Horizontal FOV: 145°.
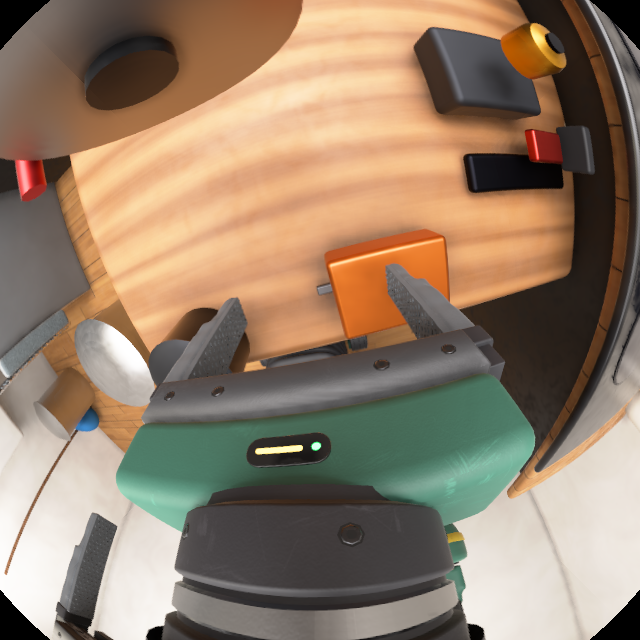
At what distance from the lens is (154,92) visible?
55mm

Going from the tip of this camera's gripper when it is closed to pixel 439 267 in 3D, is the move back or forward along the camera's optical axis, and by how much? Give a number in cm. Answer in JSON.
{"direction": "forward", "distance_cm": 1.9}

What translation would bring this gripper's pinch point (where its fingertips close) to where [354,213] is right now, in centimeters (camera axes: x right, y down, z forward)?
(3.9, -8.5, 4.3)

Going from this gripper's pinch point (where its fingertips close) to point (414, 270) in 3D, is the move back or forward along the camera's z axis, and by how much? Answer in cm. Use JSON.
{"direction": "forward", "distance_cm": 2.1}

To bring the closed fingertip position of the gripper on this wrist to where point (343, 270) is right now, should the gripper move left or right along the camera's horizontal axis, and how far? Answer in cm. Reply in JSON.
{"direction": "right", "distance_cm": 2.4}

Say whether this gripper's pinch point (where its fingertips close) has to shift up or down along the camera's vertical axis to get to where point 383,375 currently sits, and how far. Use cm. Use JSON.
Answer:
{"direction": "down", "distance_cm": 3.3}

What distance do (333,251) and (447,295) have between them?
0.380ft

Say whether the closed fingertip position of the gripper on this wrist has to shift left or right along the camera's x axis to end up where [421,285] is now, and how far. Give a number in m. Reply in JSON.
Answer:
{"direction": "right", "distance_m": 0.062}

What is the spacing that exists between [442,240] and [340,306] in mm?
108

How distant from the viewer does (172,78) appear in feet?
0.171

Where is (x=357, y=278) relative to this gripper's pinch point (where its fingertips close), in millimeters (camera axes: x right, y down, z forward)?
(37, -16, 23)

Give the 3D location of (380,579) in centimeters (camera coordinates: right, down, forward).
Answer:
(0.8, 3.6, 2.1)

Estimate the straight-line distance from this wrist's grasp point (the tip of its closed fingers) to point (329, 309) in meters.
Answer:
0.094

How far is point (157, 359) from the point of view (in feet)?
0.700

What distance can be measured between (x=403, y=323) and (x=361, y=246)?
82 mm

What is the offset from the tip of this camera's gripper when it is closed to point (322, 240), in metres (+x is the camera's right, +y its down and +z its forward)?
(0.008, -0.060, 0.056)

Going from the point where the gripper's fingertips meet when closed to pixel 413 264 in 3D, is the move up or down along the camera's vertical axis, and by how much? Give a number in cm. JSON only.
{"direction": "up", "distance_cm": 2.9}

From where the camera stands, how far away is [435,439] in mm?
43

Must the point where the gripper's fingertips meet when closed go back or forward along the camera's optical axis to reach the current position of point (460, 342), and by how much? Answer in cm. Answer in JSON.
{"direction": "back", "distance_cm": 11.7}

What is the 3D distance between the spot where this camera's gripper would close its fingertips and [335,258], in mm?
42
